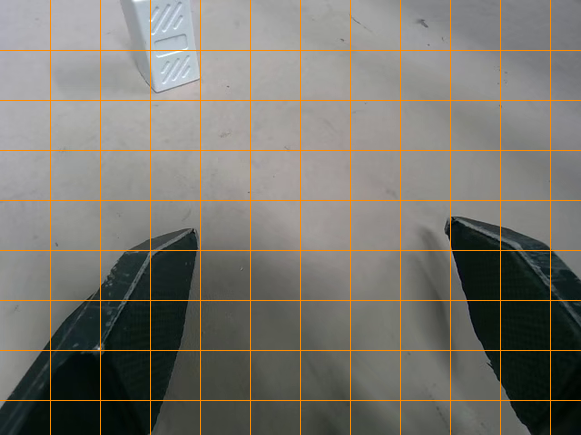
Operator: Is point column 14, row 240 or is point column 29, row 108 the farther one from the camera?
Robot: point column 29, row 108
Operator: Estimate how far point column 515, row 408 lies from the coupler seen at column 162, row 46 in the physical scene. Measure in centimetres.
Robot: 15.7
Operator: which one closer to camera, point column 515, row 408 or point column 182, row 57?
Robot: point column 515, row 408
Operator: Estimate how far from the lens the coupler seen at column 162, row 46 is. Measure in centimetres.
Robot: 13.7
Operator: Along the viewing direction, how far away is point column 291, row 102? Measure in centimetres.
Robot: 14.9
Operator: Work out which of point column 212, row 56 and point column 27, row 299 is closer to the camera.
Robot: point column 27, row 299
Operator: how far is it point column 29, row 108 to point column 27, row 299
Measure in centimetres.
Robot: 8.5
